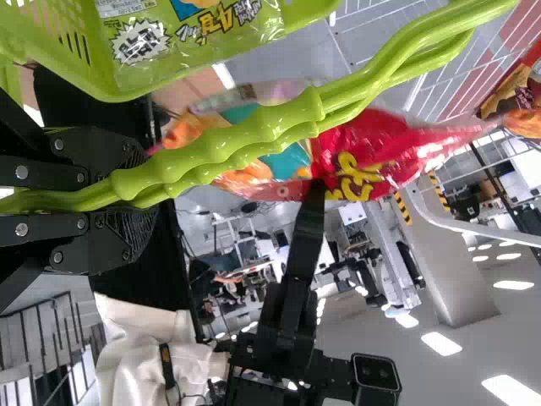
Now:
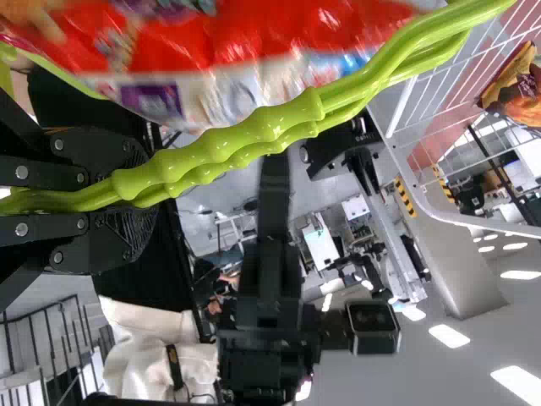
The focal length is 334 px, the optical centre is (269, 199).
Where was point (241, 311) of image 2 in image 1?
moved
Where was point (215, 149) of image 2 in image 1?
moved
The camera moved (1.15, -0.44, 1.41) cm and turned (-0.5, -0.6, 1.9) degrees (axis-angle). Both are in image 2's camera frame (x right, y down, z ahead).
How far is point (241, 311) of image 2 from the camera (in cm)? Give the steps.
Match in image 1: it moved, so can't triangulate
Estimated depth ≈ 24.6 cm
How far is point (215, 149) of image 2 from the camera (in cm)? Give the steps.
Match in image 1: it moved, so can't triangulate
Estimated depth ≈ 13.2 cm
